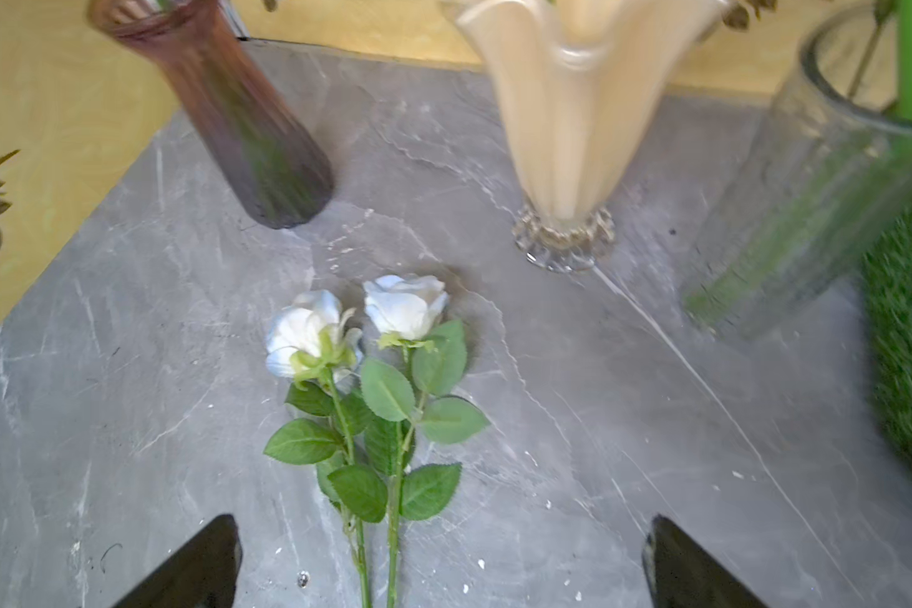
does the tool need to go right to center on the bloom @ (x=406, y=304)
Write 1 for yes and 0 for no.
0
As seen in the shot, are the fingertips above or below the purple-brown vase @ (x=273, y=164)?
below
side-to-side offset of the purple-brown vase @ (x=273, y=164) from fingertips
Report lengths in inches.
left: 6.1 in
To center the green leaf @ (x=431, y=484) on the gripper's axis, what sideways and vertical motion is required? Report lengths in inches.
left: 0.2 in and down: 6.8 in
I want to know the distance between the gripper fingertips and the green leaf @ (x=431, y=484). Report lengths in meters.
0.237 m
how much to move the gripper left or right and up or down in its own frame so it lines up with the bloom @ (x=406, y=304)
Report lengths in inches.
left: 0.9 in and down: 2.4 in
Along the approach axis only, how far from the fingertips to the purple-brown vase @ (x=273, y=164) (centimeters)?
34.4 cm
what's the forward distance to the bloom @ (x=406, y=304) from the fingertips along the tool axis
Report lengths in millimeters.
225 mm
